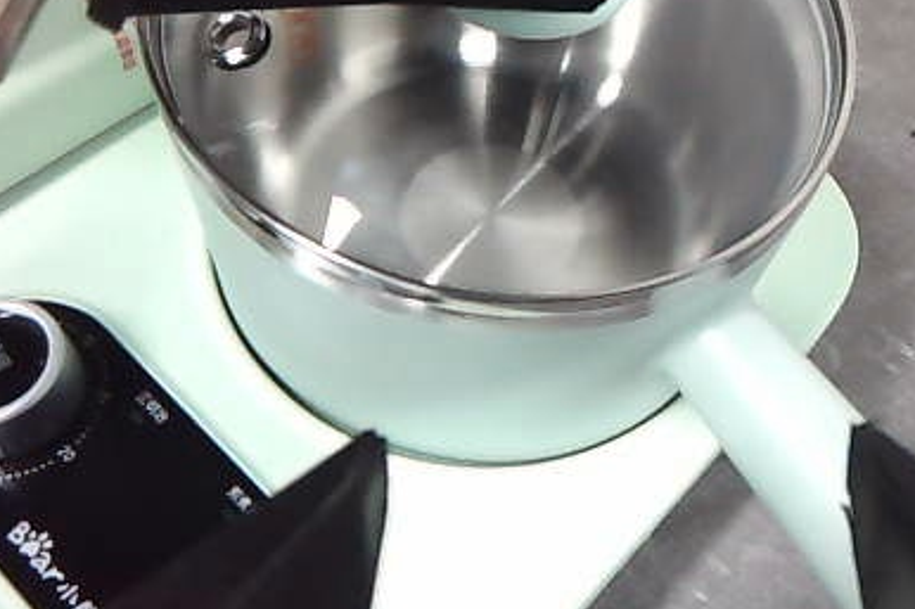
[request] Does the long pot handle near [773, 411] sit on the left-hand side of the gripper in this picture?
1) Yes
2) No
[reply] 2
[request] What is the projected distance from the fingertips to the long pot handle near [773, 411] along the approach direction?
1) 1.8 in
2) 3.6 in
3) 14.4 in
4) 7.2 in
[reply] 2
